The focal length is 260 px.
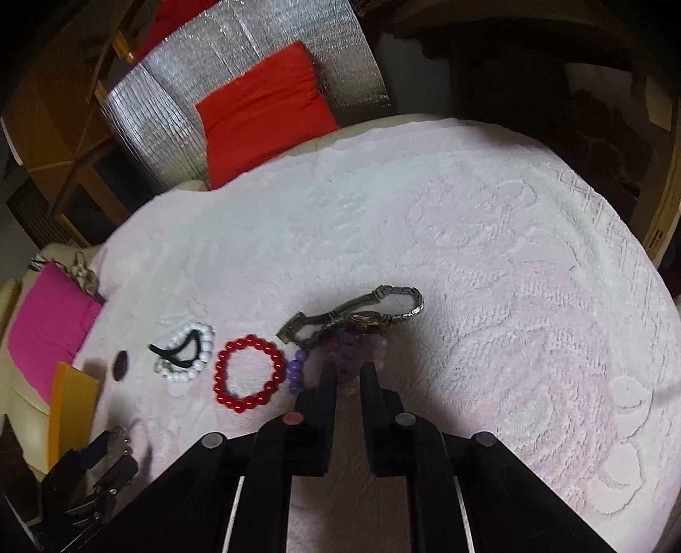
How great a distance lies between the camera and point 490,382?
11.7cm

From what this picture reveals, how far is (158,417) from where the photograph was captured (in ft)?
0.581

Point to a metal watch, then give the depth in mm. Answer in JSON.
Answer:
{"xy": [365, 314], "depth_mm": 166}

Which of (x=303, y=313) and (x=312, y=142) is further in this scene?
(x=312, y=142)

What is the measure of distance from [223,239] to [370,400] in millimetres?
304

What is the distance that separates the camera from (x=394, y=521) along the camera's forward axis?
0.092m

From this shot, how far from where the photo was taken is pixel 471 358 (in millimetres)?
129

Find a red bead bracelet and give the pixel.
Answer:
(250, 373)

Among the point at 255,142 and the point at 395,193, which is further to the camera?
the point at 255,142

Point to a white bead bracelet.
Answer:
[187,355]

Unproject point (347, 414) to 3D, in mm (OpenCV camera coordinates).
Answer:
(1, 65, 136)

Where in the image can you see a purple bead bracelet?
[297,368]

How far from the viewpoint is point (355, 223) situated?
228 millimetres

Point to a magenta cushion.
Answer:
[51, 323]

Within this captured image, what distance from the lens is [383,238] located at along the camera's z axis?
0.204 m

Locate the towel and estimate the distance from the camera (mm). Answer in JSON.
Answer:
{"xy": [489, 255], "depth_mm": 160}

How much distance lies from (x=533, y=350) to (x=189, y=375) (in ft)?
0.815

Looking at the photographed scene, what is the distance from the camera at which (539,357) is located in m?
0.112

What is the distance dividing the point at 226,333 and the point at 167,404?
0.302 ft

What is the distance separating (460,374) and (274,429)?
0.330ft

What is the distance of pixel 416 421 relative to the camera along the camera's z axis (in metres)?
0.073

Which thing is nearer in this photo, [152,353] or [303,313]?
[303,313]

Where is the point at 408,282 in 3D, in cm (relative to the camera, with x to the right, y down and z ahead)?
(4.3, -1.1, 17.2)
